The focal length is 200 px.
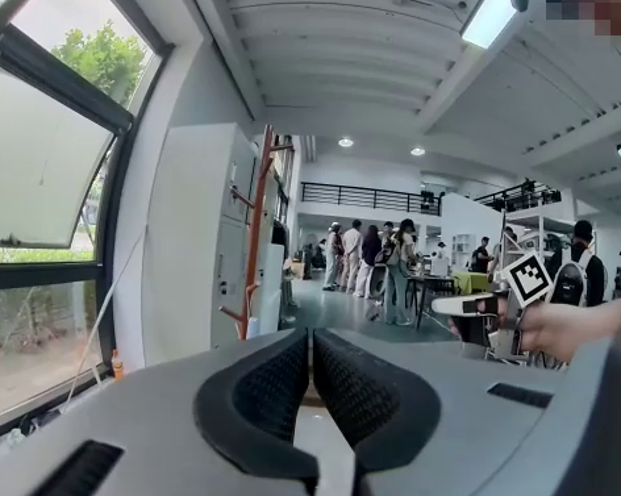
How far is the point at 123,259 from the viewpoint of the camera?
878mm

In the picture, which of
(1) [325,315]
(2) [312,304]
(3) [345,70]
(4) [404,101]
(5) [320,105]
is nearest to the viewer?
(3) [345,70]

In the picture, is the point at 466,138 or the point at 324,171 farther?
the point at 324,171

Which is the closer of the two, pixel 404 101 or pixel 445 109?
pixel 445 109

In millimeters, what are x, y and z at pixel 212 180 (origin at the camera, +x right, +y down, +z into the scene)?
(-457, -309, 838)

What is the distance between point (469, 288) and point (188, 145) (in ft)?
15.830

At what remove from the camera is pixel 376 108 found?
205.0 centimetres

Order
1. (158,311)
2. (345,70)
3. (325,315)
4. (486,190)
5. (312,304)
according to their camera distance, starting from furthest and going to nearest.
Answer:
(486,190) > (312,304) > (325,315) > (345,70) > (158,311)

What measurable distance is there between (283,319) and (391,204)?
13.096 feet

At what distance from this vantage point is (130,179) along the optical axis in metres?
0.871

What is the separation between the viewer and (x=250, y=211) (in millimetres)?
1197

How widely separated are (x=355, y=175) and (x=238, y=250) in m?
4.628

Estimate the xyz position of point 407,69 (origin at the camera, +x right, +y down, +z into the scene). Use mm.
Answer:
(923, -1669, 1350)

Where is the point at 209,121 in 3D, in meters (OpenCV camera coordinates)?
(-0.777, -0.965, 1.260)

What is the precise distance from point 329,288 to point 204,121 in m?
4.389

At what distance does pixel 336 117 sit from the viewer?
2143 mm

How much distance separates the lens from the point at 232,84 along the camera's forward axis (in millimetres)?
1453

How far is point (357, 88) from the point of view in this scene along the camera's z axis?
1.741 m

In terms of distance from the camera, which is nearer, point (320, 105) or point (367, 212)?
point (320, 105)

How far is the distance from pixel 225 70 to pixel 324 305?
3.564 meters

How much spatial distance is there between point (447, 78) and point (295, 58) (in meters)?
1.470

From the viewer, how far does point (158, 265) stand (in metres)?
0.857

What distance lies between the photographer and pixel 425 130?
6.677ft
